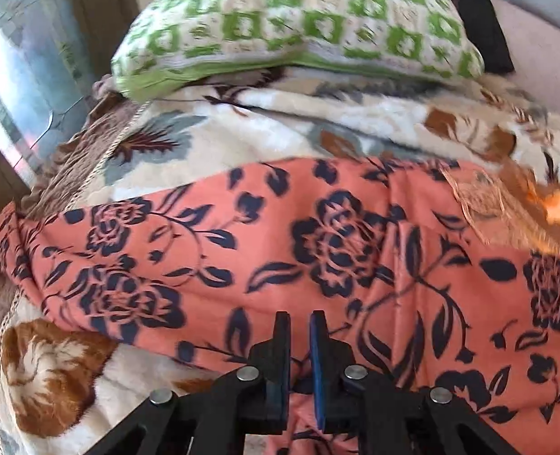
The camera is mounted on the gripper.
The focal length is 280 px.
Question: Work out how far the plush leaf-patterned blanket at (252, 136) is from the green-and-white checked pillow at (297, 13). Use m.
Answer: 0.157 m.

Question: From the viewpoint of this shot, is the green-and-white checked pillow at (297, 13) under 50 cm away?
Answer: Yep.

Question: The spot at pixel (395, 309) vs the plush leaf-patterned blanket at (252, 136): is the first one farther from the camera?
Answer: Nope.

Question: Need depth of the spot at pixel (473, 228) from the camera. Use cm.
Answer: 17.2 cm.

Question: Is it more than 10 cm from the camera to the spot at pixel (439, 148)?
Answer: Yep.

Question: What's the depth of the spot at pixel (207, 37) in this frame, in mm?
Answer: 260 mm.

